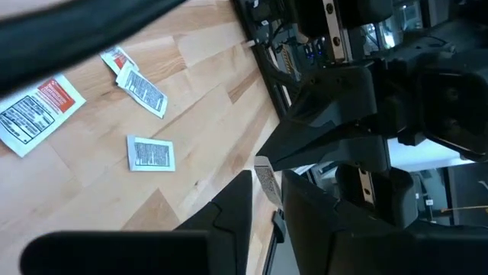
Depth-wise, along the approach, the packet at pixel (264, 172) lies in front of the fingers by 3.5 cm.
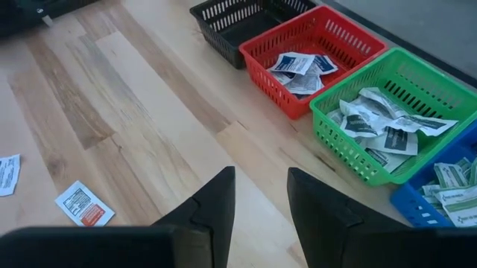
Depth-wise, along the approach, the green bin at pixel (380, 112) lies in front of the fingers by 18.6 cm.
